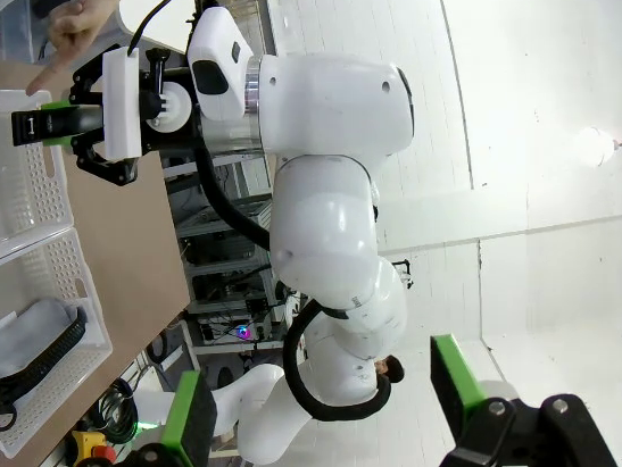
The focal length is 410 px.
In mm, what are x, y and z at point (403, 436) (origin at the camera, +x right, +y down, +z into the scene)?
(799, 1749, 3206)

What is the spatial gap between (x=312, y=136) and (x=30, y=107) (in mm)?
475

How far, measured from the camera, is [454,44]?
12.451 feet

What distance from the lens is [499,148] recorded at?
156.33 inches

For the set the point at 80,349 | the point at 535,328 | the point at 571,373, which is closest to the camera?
the point at 80,349

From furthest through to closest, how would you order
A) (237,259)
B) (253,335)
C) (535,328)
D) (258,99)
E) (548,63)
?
(535,328)
(548,63)
(253,335)
(237,259)
(258,99)

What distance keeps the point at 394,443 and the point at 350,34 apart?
393.3 centimetres

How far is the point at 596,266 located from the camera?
405.3 cm

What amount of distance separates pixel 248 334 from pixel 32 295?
8.236 ft

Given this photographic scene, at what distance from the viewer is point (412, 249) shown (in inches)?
171.96

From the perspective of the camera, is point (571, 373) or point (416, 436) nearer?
point (416, 436)

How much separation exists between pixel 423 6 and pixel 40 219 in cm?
427.7

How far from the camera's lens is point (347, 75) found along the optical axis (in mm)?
310

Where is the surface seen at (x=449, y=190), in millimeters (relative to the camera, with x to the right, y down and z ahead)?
(1454, -458, 4159)

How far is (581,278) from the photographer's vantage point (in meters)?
4.117

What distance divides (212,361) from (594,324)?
13.986ft

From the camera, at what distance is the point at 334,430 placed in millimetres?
3482

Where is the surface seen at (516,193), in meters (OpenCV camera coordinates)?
(2.205, -0.436, 4.045)

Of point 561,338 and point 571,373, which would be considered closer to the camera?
point 571,373

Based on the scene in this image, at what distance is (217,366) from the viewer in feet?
10.150

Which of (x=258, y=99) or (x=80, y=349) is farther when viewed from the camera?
(x=80, y=349)

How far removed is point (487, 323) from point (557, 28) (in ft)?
11.333

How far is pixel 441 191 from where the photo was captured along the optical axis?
4.171 m
